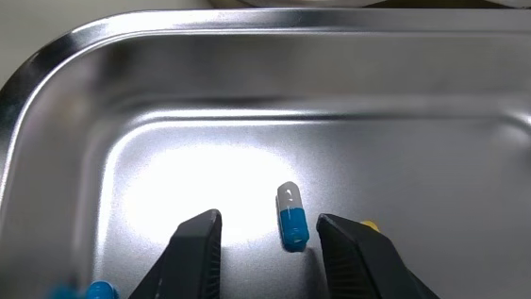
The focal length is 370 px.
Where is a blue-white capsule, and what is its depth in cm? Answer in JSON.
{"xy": [292, 218], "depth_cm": 11.7}
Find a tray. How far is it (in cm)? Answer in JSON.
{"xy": [148, 120], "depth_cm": 13.0}
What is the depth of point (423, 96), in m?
0.136
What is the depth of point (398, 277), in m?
0.067
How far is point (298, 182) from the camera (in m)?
0.125
